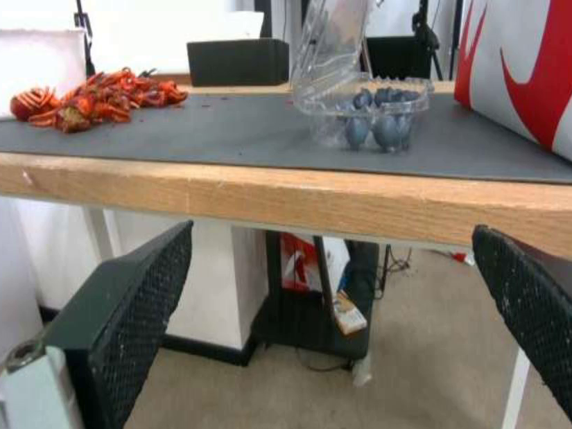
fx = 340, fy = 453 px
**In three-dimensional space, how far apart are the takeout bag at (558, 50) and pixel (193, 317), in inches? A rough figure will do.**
48 in

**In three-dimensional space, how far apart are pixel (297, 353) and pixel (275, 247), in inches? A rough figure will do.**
12 in

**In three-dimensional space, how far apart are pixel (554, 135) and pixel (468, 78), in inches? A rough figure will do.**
7 in

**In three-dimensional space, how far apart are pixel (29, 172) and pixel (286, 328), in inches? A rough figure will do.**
41 in

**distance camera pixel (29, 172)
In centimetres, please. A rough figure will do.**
30 cm

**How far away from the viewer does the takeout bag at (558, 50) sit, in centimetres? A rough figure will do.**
22 cm

